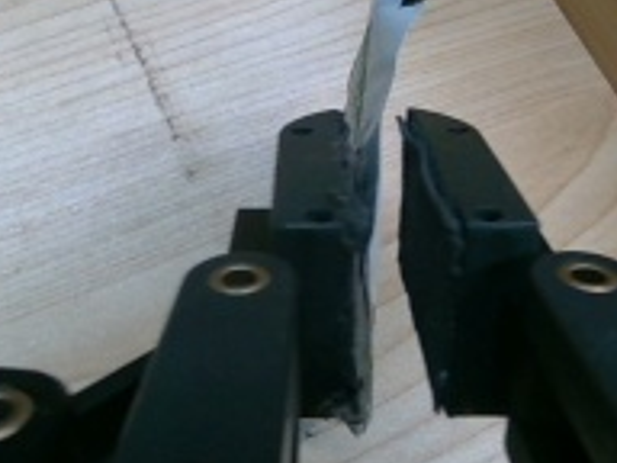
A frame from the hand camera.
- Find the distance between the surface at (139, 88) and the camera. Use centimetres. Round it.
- 17 centimetres
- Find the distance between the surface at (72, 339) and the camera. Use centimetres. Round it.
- 15 centimetres
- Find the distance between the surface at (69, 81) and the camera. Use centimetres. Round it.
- 17 centimetres
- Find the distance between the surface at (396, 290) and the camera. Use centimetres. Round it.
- 17 centimetres
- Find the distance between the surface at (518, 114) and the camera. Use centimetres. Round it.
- 19 centimetres
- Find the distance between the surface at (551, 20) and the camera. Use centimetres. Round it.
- 20 centimetres
